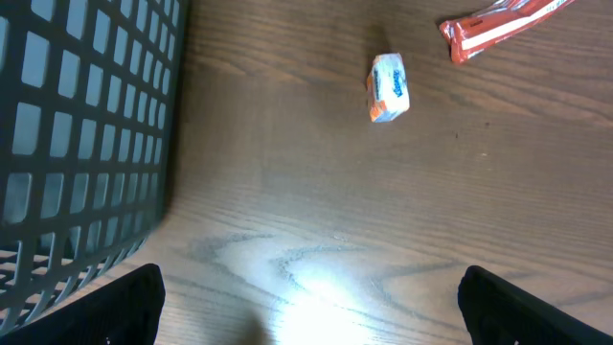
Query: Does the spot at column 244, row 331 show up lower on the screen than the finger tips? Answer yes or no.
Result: yes
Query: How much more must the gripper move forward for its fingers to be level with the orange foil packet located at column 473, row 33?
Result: 0.30 metres
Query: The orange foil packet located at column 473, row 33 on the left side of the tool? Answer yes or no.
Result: no
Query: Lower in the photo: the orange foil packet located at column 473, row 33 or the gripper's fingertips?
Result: the gripper's fingertips
